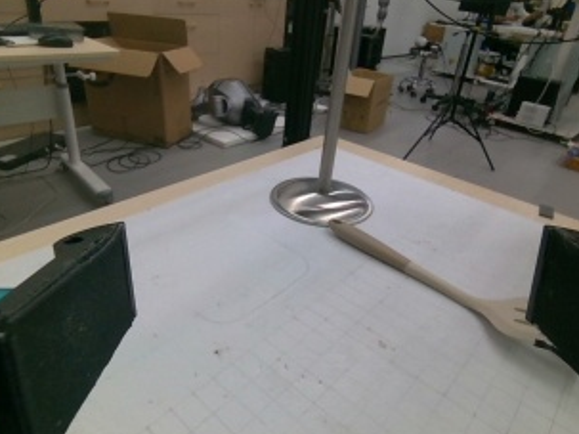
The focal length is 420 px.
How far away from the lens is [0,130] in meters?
2.130

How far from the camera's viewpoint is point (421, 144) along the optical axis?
2846mm

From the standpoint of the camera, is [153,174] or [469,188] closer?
[469,188]

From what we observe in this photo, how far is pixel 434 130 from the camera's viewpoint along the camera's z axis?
120.21 inches

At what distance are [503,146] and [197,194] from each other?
294.9 cm

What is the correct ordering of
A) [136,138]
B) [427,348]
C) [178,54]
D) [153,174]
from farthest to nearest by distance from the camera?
[136,138] → [178,54] → [153,174] → [427,348]

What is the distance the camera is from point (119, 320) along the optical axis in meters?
0.086

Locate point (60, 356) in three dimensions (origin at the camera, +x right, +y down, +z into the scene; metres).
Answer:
(-0.036, 0.022, 0.065)

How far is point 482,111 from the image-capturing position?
133.47 inches

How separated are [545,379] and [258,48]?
3290mm

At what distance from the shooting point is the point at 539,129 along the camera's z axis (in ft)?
10.394

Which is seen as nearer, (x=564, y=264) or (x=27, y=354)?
(x=27, y=354)

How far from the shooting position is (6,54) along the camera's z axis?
50.96 inches

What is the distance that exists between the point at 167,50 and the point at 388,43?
265.7 centimetres

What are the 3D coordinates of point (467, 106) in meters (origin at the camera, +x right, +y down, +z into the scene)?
(1.437, -0.897, 3.349)

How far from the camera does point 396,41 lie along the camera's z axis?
13.581 ft

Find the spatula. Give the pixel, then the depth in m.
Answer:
[438, 280], 0.454 m

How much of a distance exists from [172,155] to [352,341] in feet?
6.662
